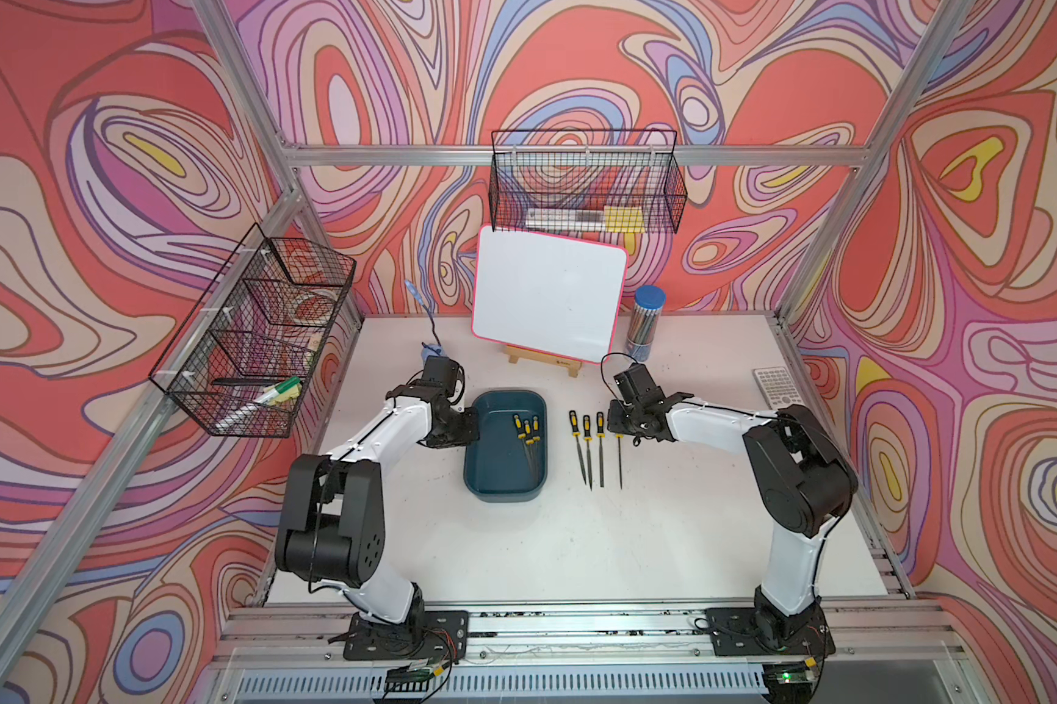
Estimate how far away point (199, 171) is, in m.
0.714
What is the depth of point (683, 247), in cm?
111.3
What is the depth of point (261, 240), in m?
0.815
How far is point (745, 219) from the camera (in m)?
1.045
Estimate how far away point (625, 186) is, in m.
0.987
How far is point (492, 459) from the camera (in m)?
0.944
